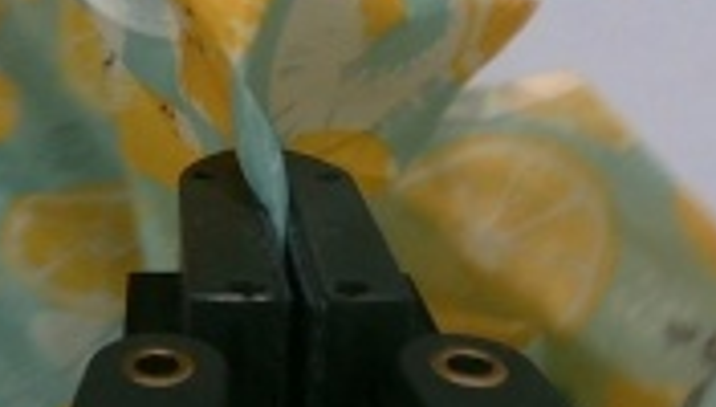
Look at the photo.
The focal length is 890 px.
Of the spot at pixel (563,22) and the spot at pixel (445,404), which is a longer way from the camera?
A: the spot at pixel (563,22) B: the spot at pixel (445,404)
A: the spot at pixel (563,22)

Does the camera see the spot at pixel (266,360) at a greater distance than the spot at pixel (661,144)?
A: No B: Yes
A: No

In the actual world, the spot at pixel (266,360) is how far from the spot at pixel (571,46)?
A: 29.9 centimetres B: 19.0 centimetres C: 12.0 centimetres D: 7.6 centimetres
A: 29.9 centimetres

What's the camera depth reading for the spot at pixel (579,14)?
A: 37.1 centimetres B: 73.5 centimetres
A: 37.1 centimetres

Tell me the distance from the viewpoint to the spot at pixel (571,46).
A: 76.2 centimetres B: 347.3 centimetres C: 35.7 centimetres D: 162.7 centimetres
C: 35.7 centimetres

